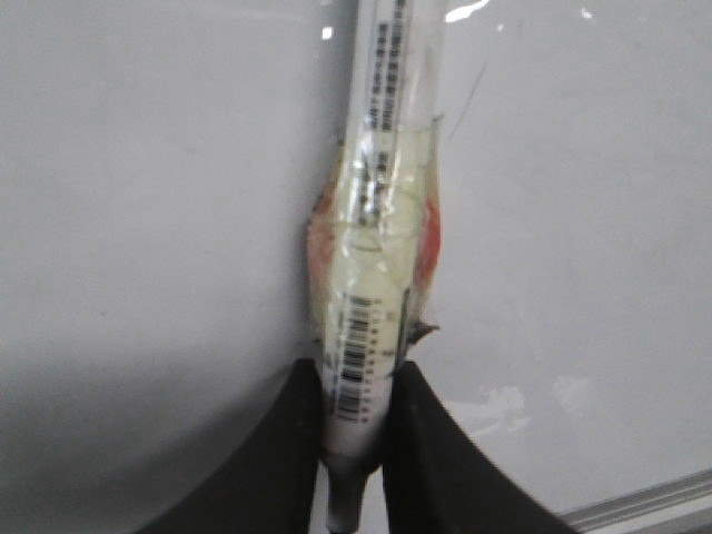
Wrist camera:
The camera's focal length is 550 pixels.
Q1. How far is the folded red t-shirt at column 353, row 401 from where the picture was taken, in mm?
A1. Folded red t-shirt not visible.

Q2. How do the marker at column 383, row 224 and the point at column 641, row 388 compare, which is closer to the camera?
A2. marker at column 383, row 224

